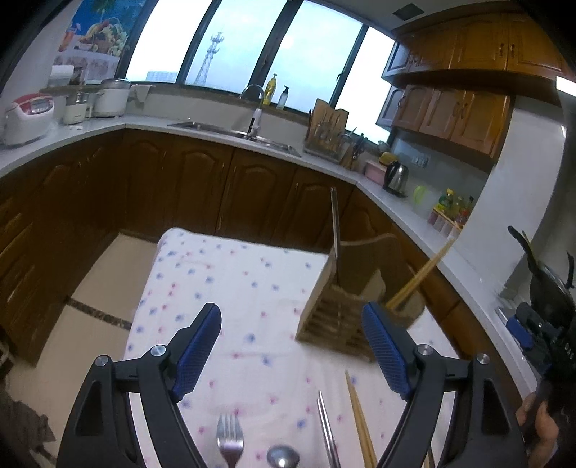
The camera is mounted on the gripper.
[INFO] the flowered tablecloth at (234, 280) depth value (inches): 14.7
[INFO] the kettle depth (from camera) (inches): 52.4
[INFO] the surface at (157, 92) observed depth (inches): 46.2
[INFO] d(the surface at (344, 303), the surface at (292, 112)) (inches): 64.0
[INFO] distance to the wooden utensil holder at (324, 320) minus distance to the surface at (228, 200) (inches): -36.3
